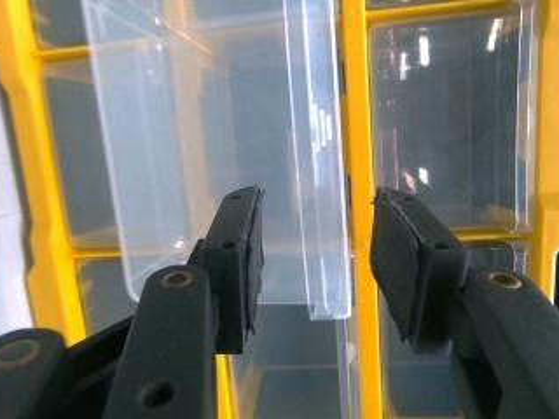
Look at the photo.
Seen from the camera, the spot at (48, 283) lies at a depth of 23.5 cm.
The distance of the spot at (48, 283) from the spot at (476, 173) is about 26.1 cm.
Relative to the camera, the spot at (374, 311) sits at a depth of 21.4 cm.
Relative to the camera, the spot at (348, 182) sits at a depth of 20.9 cm.
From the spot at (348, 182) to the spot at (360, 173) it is 0.8 cm.
